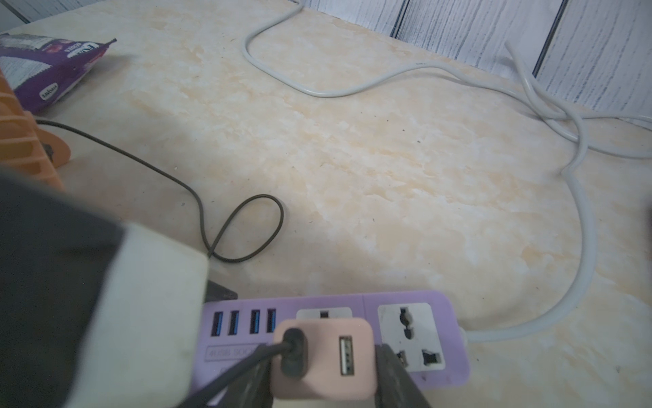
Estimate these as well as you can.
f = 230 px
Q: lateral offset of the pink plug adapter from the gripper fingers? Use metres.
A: Right 0.006 m
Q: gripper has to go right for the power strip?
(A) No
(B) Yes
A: B
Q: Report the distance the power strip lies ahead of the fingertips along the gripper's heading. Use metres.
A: 0.027 m
